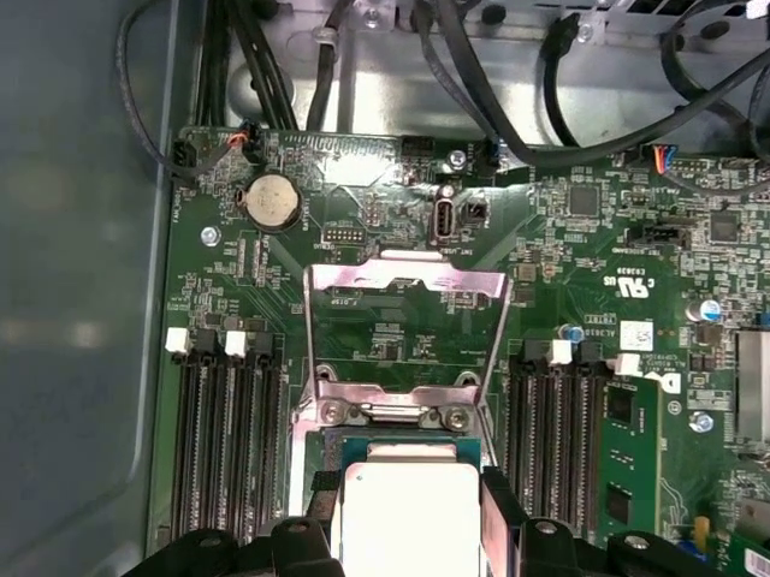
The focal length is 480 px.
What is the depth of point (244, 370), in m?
0.178
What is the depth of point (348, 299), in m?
0.185
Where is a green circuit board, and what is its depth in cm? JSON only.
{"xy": [586, 259], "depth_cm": 18.8}
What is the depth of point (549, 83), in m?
0.202
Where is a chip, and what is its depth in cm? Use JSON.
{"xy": [726, 221], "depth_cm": 19.0}
